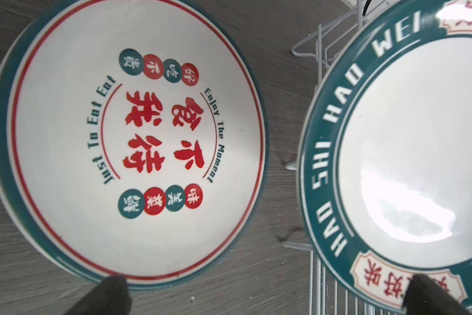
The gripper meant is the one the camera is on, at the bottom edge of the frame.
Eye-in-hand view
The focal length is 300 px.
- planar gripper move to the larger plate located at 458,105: right 114 mm; up 19 mm
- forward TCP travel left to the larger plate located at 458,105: 96 mm
